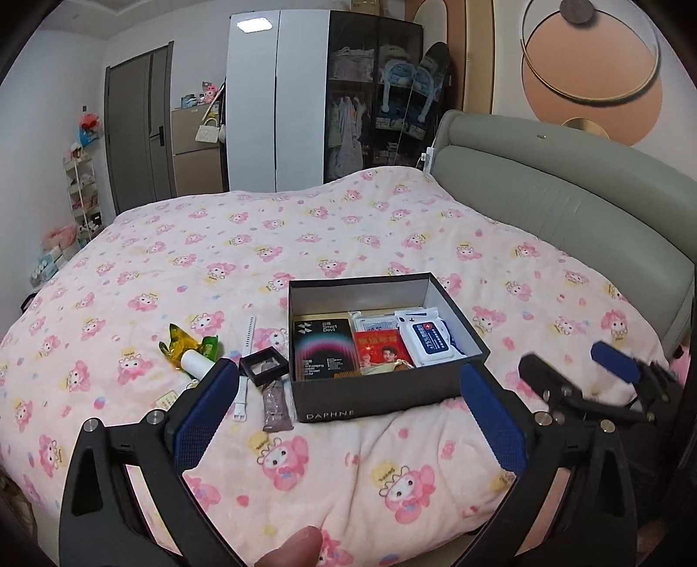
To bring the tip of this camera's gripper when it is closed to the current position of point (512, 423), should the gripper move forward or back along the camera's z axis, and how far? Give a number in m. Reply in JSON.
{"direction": "back", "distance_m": 0.065}

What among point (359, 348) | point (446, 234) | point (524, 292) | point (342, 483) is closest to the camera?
point (342, 483)

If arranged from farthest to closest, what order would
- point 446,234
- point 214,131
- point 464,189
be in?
point 214,131, point 464,189, point 446,234

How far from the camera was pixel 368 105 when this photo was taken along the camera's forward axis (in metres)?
1.81

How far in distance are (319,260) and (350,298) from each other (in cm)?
24.9

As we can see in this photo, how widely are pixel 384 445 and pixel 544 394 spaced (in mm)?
289

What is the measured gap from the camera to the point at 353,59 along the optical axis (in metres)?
1.58

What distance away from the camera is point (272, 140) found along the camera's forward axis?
1786 millimetres

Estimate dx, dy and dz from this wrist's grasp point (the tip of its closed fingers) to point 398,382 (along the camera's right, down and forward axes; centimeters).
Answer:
(7.1, 9.9, 21.5)

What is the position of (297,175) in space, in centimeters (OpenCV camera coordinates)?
(-38.7, -87.0, 198.5)

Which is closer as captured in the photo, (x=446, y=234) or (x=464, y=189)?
(x=446, y=234)

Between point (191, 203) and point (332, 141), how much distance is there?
1276 mm

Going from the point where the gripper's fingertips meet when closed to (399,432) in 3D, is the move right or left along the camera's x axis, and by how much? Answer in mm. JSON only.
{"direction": "right", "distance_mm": 80}

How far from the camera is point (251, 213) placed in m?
1.01

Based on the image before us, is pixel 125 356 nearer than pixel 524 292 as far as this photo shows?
Yes

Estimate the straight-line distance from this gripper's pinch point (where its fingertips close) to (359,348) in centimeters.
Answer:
33.0

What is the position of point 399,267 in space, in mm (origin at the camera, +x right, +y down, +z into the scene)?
(151, -50, 748)

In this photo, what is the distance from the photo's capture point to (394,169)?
4.143ft

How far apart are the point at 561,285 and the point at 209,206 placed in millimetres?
1334

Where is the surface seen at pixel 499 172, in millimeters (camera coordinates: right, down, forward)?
(666, -489, 959)

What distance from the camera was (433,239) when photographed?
0.82 m

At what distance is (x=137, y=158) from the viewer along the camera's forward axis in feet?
6.15

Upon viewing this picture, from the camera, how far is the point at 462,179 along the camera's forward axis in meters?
1.17

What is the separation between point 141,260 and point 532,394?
3.600 feet

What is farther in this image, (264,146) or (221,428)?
(264,146)

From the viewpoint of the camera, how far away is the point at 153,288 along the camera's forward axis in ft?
1.93

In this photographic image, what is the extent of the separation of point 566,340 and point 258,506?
0.60 meters
